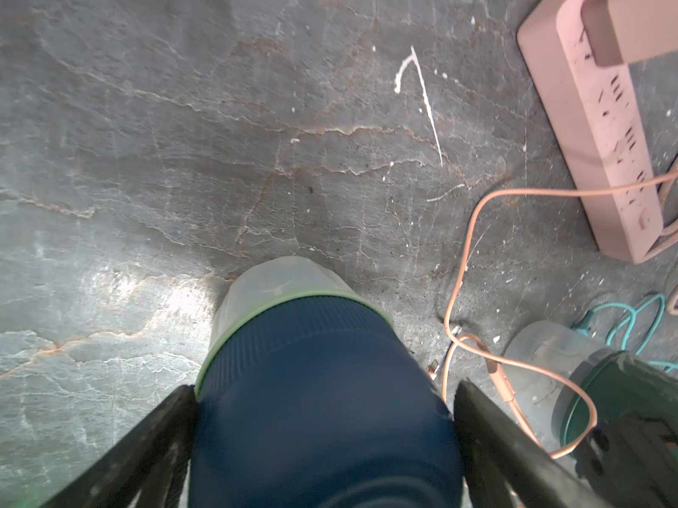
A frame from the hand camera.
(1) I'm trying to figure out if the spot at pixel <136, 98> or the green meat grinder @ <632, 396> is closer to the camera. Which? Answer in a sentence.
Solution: Measured from the camera, the closer of the spot at pixel <136, 98> and the green meat grinder @ <632, 396> is the spot at pixel <136, 98>.
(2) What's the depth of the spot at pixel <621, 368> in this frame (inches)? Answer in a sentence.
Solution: The camera sees the spot at pixel <621, 368> at a depth of 8.5 inches.
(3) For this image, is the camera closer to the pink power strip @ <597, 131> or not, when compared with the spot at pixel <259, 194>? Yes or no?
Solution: No
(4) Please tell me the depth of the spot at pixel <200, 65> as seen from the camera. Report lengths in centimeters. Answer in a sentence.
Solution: The spot at pixel <200, 65> has a depth from the camera of 12.6 centimeters.
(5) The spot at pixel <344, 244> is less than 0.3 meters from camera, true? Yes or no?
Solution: Yes
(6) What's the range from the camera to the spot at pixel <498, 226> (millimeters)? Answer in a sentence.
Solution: Seen from the camera, the spot at pixel <498, 226> lies at a depth of 229 millimeters.
